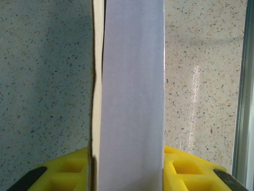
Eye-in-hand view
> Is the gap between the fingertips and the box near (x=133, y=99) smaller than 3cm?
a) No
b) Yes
a
